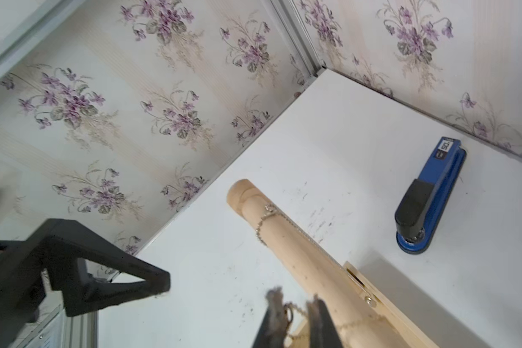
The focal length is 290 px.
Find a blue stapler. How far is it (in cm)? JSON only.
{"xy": [418, 213], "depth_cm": 33.2}
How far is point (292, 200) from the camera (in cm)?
50.6
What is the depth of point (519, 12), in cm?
27.2
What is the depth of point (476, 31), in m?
0.321
